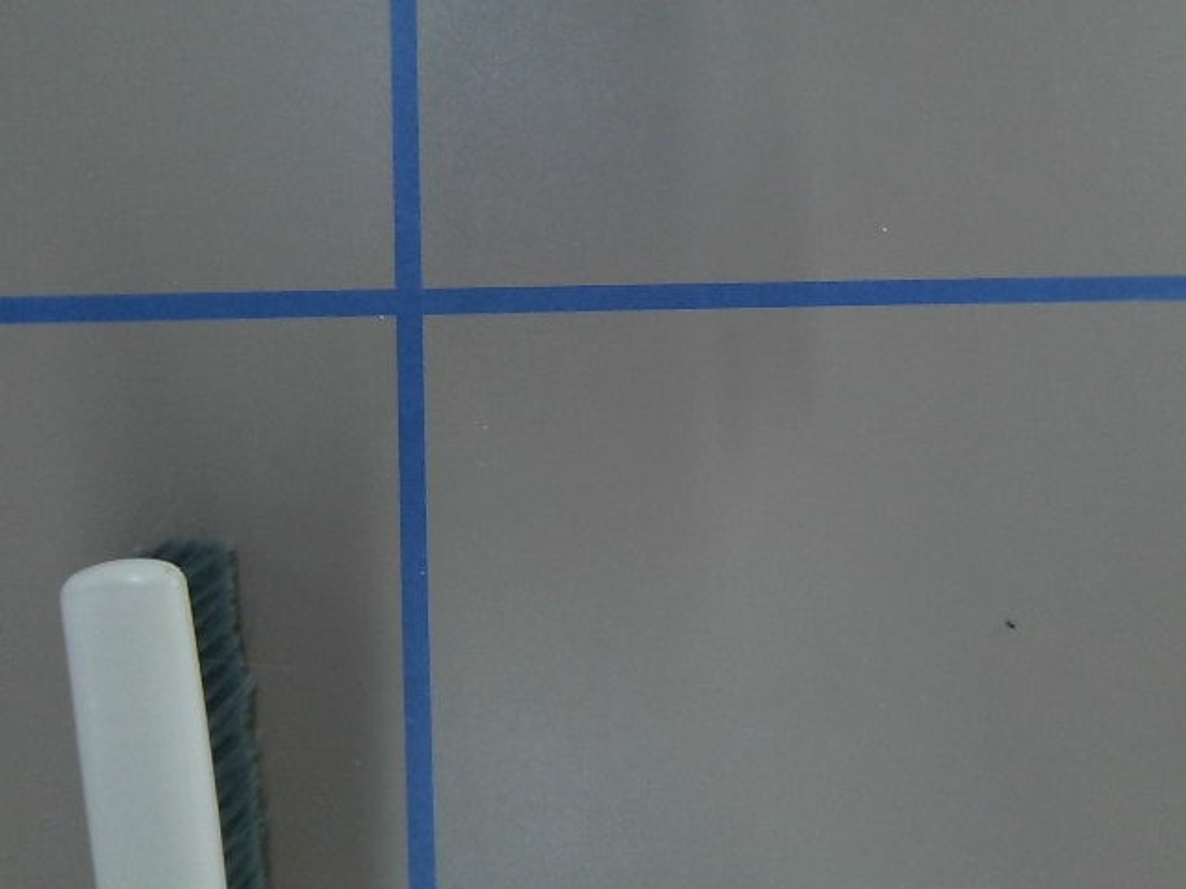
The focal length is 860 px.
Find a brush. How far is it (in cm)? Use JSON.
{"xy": [162, 686], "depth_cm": 26.3}
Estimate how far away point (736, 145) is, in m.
0.33
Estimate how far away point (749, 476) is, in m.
0.33
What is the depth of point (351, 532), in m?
0.32
